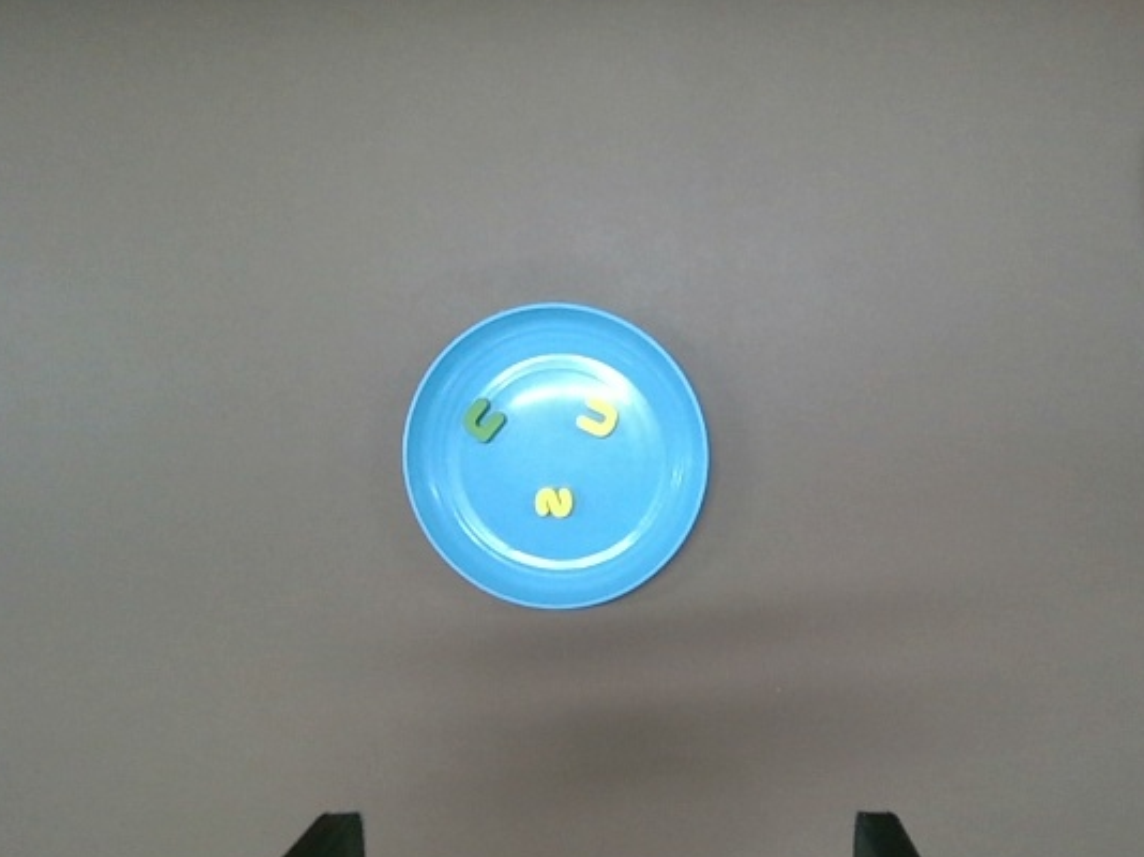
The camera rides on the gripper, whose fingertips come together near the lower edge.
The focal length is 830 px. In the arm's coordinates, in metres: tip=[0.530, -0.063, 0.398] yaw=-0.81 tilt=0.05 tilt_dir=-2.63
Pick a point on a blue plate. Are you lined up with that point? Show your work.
Blue plate: at (555, 427)
Where the gripper would land: (656, 529)
Error right in the image ~ -0.065 m
Error up in the image ~ 0.068 m
Image right, in the arm's axes = (cos(yaw), sin(yaw)) = (cos(-0.81), sin(-0.81)) = (0.689, -0.724)
Image up, in the arm's axes = (-sin(yaw), cos(yaw)) = (0.724, 0.689)
Move = error right * image right + error up * image up = -0.065 * (0.689, -0.724) + 0.068 * (0.724, 0.689) = (0.004, 0.094) m
Target = tip + move = (0.530, -0.063) + (0.004, 0.094) = (0.534, 0.031) m
Distance to move = sqrt(0.004**2 + 0.094**2) = 0.094 m
Lined up (within 0.02 m)? 0.094 >= 0.02, so no
